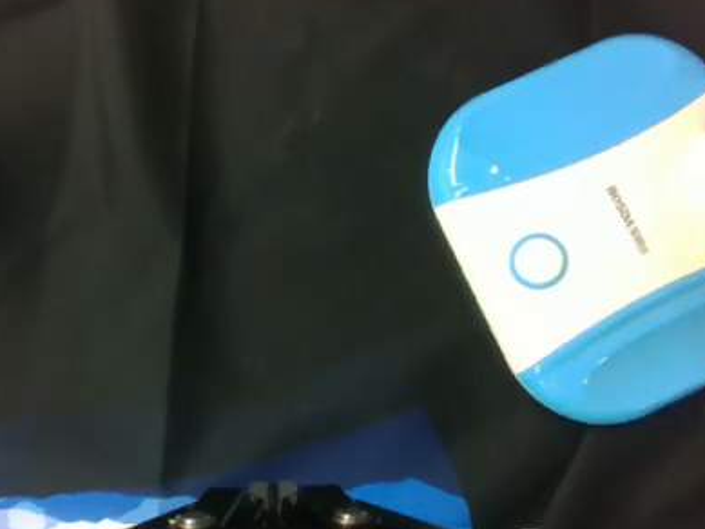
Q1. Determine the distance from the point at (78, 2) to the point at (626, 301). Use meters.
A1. 0.305 meters

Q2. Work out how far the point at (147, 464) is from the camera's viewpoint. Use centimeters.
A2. 38.7 centimeters

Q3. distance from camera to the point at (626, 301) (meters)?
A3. 0.389 meters

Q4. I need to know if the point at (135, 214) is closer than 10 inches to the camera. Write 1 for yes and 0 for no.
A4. 0

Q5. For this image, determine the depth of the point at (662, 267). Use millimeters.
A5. 391 millimeters

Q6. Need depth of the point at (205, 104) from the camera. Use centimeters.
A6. 41.1 centimeters

